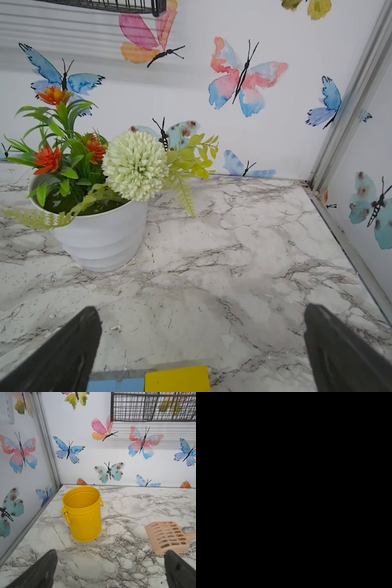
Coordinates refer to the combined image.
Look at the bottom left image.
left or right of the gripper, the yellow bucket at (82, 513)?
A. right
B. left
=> B. left
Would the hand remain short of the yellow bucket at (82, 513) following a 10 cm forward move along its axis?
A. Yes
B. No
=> A. Yes
